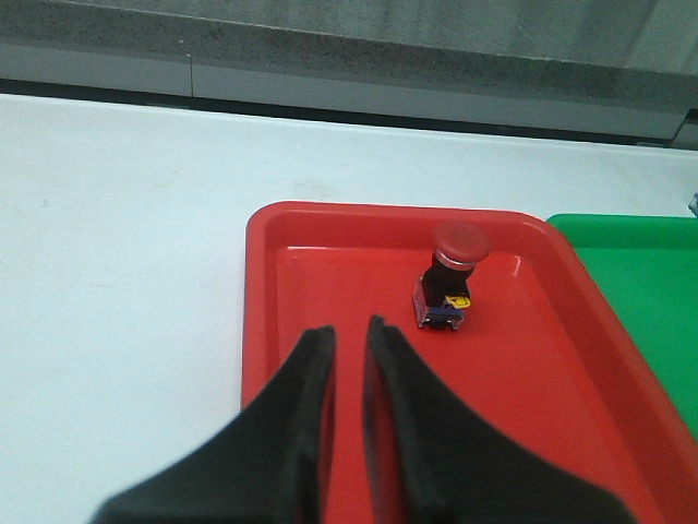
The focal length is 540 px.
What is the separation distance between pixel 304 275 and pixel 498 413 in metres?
0.167

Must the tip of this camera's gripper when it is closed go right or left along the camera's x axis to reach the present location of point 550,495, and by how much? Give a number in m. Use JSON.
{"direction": "right", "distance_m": 0.020}

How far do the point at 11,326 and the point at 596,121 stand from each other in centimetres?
60.9

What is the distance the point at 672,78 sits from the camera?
0.602 meters

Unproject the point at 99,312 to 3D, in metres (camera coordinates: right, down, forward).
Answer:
(-0.164, 0.048, 0.356)

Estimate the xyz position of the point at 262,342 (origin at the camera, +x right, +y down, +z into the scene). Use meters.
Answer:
(-0.052, 0.061, 0.322)

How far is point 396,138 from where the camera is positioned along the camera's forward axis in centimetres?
59.3

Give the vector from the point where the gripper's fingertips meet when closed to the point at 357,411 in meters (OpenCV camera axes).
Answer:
(0.005, 0.072, 0.214)

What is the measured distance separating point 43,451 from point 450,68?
1.589 ft

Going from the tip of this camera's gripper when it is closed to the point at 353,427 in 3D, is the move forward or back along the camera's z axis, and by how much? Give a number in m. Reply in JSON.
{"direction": "forward", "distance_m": 0.205}

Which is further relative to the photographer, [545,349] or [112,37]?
[112,37]

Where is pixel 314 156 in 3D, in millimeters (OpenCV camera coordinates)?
(-35, -84, 539)

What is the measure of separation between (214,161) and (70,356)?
0.231m

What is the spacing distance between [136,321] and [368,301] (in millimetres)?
159

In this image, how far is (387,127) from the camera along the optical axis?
614 mm

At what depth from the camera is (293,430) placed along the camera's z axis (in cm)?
7.1

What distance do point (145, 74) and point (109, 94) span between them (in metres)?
0.045

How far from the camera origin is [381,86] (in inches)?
22.65

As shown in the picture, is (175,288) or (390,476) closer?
(390,476)

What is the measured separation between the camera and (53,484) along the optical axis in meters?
0.273

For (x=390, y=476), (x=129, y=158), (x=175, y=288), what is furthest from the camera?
(x=129, y=158)

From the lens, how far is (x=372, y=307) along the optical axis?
39.5 centimetres

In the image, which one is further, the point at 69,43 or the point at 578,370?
the point at 69,43

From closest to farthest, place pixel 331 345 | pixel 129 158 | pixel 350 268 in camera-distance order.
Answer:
pixel 331 345 < pixel 350 268 < pixel 129 158

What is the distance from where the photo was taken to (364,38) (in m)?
0.539

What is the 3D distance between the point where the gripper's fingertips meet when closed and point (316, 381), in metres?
0.032

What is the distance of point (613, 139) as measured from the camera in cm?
65.4
